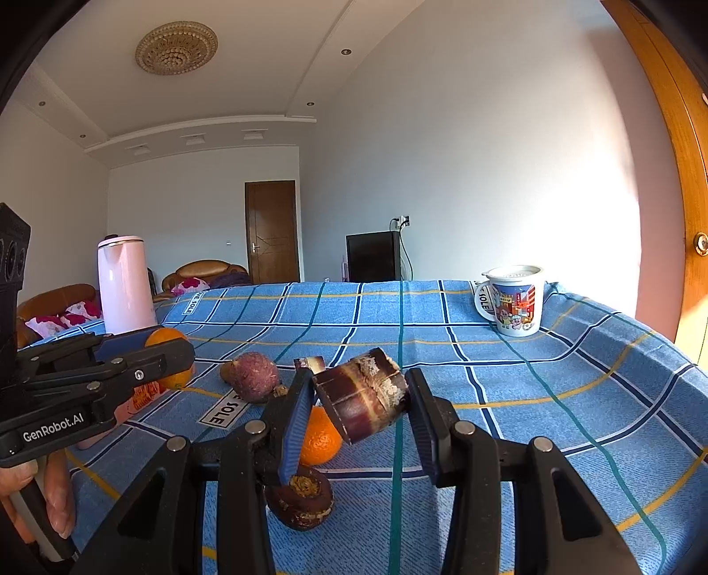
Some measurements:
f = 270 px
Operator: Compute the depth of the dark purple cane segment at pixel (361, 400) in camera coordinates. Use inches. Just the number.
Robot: 3.8
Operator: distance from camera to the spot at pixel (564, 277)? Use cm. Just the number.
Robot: 85.7
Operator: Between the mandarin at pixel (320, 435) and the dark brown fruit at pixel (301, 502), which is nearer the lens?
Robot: dark brown fruit
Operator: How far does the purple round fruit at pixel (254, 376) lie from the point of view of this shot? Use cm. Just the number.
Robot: 22.1
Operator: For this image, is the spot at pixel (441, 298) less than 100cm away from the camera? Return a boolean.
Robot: true
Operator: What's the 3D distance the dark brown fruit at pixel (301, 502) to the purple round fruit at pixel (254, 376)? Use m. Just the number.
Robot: 0.136
